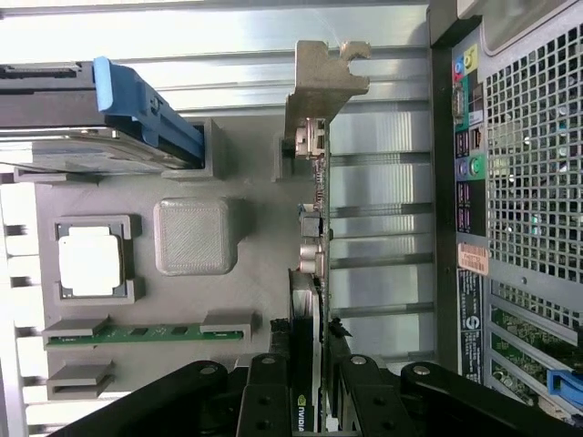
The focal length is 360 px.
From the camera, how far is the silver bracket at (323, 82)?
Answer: 0.110 meters from the camera.
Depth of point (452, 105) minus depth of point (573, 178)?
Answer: It's 0.094 meters farther away.
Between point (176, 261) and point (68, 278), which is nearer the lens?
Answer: Point (176, 261), I think.
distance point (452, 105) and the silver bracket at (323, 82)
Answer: roughly 0.180 meters
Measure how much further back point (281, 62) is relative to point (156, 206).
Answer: 0.138 meters more distance.
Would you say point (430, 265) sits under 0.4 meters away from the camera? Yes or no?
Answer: yes
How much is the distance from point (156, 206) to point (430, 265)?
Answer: About 0.222 meters.
